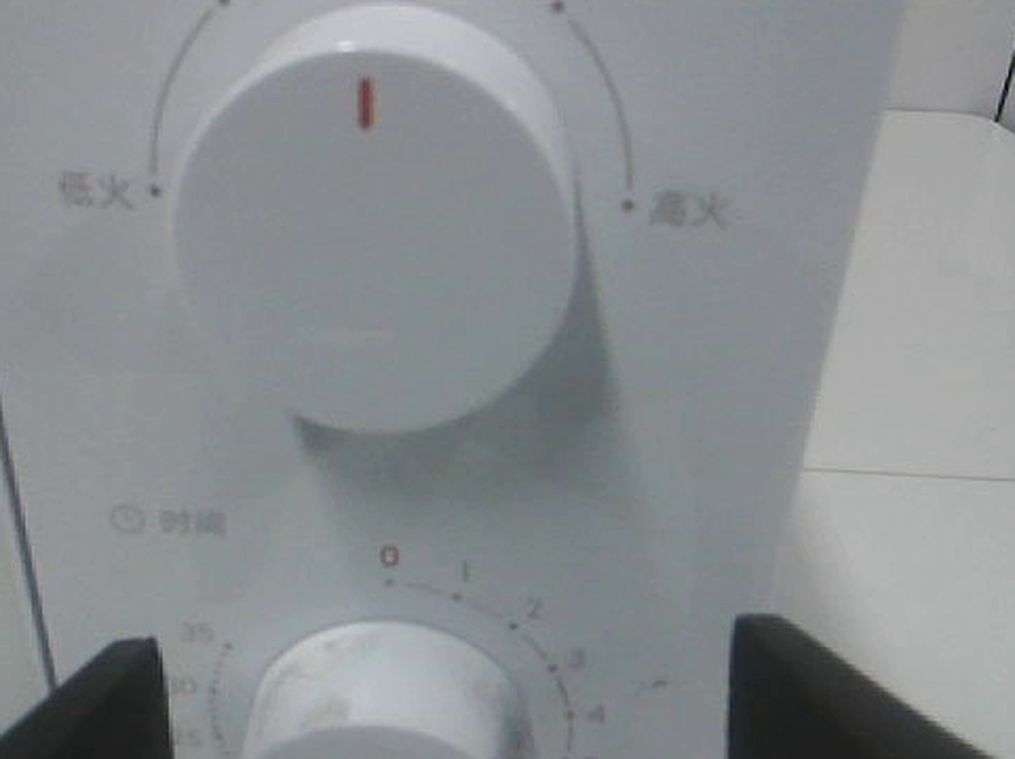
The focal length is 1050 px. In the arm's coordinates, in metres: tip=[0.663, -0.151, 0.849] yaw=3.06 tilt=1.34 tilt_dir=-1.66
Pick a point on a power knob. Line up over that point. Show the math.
Power knob: at (374, 218)
Where the gripper would land: (435, 696)
Error right in the image ≈ -0.007 m
Error up in the image ≈ 0.003 m
Image right, in the arm's axes = (cos(yaw), sin(yaw)) = (cos(3.06), sin(3.06)) = (-0.997, 0.082)
Image up, in the arm's axes = (-sin(yaw), cos(yaw)) = (-0.082, -0.997)
Move = error right * image right + error up * image up = -0.007 * (-0.997, 0.082) + 0.003 * (-0.082, -0.997) = (0.007, -0.004) m
Goal = tip + move = (0.663, -0.151) + (0.007, -0.004) = (0.670, -0.155) m
Distance to move = sqrt(0.007^2 + (-0.004)^2) = 0.008 m
Lined up to begin with (within 0.02 m)? 0.008 < 0.02, so yes
